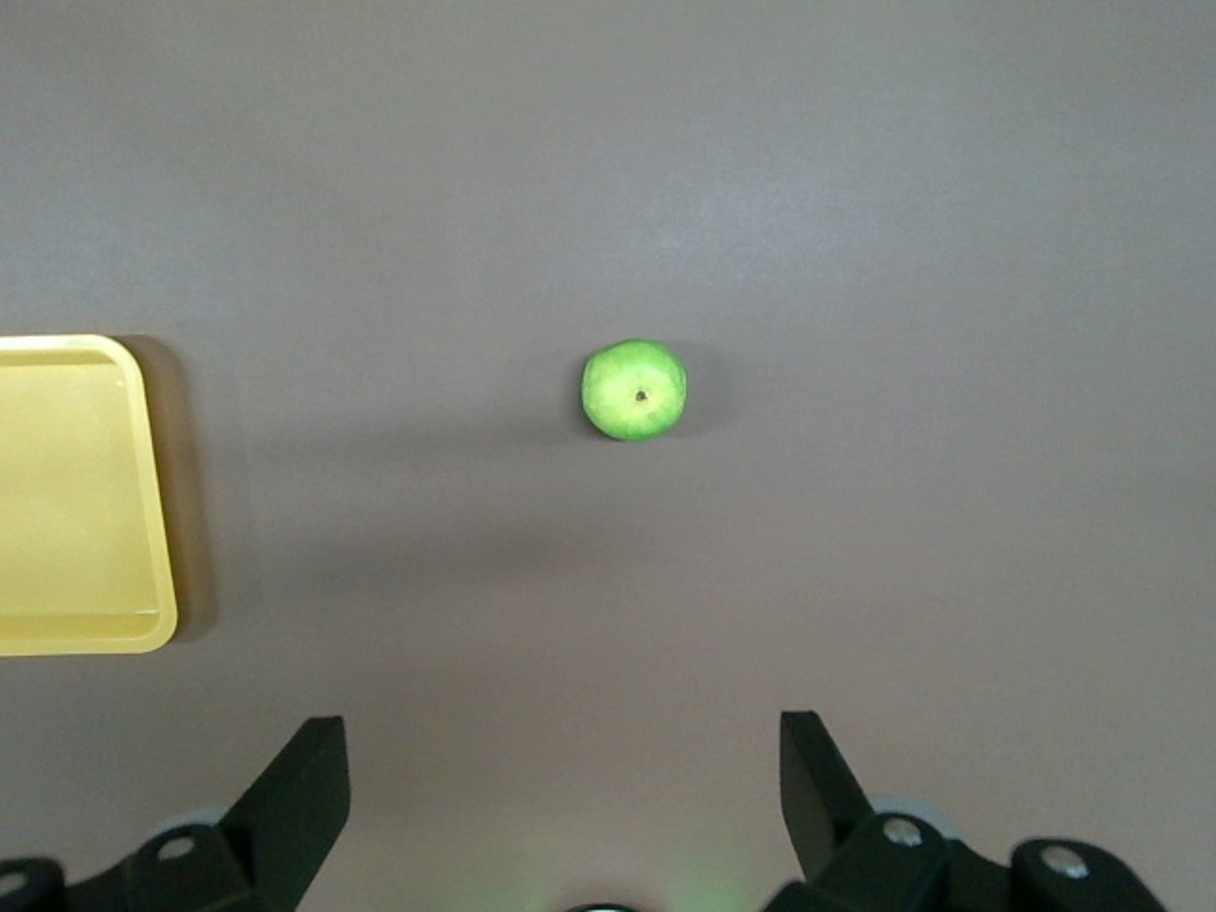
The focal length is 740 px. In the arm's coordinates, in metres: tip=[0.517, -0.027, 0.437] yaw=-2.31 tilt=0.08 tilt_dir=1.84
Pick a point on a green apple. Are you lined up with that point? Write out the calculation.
Green apple: pixel (635, 380)
Spot straight below the gripper: (614, 442)
Error right in the picture ≈ 0.016 m
Error up in the picture ≈ 0.047 m
Picture right, in the arm's axes = (cos(yaw), sin(yaw)) = (cos(-2.31), sin(-2.31)) = (-0.674, -0.739)
Picture up, in the arm's axes = (-sin(yaw), cos(yaw)) = (0.739, -0.674)
Move = error right × picture right + error up × picture up = 0.016 × (-0.674, -0.739) + 0.047 × (0.739, -0.674) = (0.024, -0.044) m
New position = tip + move = (0.517, -0.027) + (0.024, -0.044) = (0.541, -0.071) m
Length of the move = √(0.024² + (-0.044)²) = 0.050 m
Lined up (within 0.02 m)? 0.050 ≥ 0.02, so no
